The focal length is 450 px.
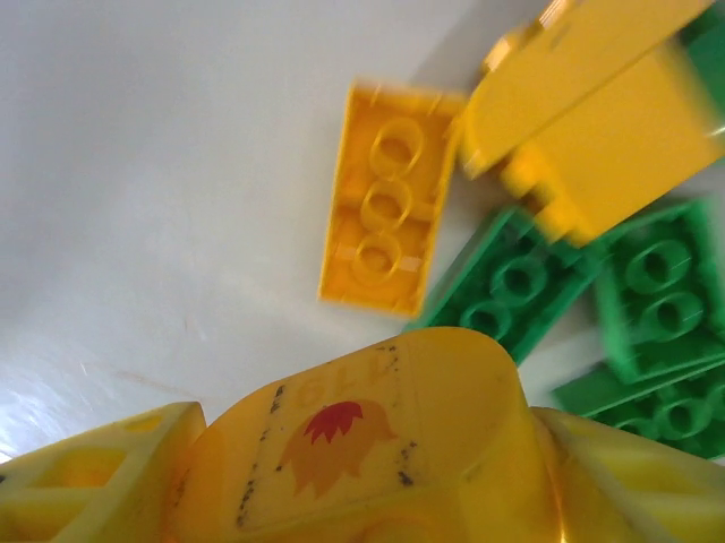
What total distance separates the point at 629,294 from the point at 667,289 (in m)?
0.01

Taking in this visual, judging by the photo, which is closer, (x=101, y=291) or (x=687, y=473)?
(x=687, y=473)

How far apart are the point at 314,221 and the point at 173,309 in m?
0.06

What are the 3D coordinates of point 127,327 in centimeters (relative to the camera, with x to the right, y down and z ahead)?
(-9.0, 2.2, 17.1)

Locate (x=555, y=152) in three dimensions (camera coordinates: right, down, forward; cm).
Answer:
(4.9, -3.0, 11.0)

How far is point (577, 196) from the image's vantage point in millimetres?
112

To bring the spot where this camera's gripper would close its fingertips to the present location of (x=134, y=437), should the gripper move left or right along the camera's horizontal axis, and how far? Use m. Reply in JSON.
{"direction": "left", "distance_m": 0.040}

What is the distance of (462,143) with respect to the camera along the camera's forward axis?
0.380 feet

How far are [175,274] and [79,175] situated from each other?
48 millimetres

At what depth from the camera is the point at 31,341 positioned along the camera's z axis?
0.582 ft

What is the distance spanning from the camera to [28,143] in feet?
0.51

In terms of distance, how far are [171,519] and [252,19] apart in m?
0.14

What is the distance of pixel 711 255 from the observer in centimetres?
12.3

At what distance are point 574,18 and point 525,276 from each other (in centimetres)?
6.6

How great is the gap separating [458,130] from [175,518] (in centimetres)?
10.4

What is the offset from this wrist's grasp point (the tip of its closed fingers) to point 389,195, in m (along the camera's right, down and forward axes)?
(0.007, -0.055, 0.033)

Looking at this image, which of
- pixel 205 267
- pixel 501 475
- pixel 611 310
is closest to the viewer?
pixel 501 475

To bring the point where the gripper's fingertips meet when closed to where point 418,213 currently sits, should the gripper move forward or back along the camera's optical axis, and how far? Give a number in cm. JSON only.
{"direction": "forward", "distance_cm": 3.3}

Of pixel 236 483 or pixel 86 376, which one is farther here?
pixel 86 376

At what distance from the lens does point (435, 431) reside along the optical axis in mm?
65

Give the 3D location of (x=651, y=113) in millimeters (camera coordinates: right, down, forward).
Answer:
(70, -38, 105)

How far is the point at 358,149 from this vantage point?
0.12m

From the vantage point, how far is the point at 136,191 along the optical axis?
0.16m

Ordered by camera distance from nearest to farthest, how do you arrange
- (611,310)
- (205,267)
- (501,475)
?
(501,475) → (611,310) → (205,267)

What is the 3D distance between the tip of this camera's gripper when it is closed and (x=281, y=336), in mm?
78

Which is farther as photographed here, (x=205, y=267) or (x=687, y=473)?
(x=205, y=267)

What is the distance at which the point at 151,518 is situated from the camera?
0.235 feet
